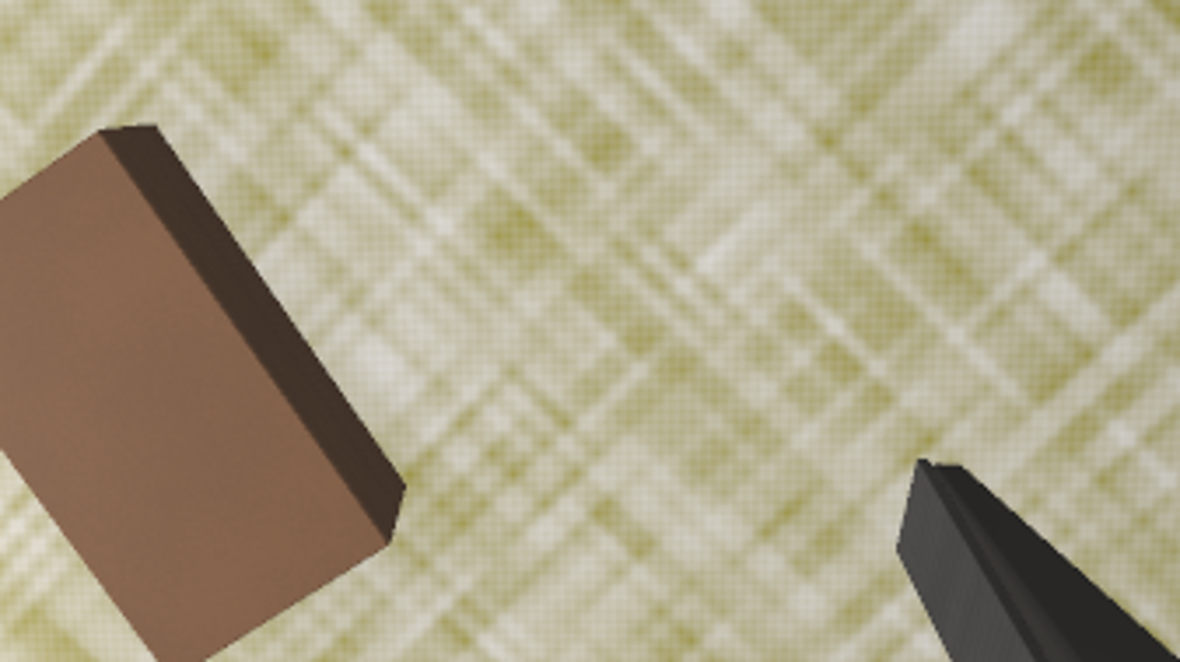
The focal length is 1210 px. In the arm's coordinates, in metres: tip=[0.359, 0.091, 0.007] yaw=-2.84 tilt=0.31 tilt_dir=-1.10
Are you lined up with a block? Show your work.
Block: at (152, 394)
Going straight down, the gripper lands at: (474, 311)
Gap right in the picture: about -0.044 m
Gap up in the picture: about -0.008 m
Picture right, in the arm's axes = (cos(yaw), sin(yaw)) = (cos(-2.84), sin(-2.84)) = (-0.955, -0.297)
Picture up, in the arm's axes = (-sin(yaw), cos(yaw)) = (0.297, -0.955)
Move = gap right * picture right + gap up * picture up = -0.044 * (-0.955, -0.297) + (-0.008) * (0.297, -0.955) = (0.040, 0.021) m
Goal = tip + move = (0.359, 0.091) + (0.040, 0.021) = (0.399, 0.112) m
Length of the move = sqrt(0.040^2 + 0.021^2) = 0.045 m
Lined up (within 0.02 m)? 0.045 >= 0.02, so no
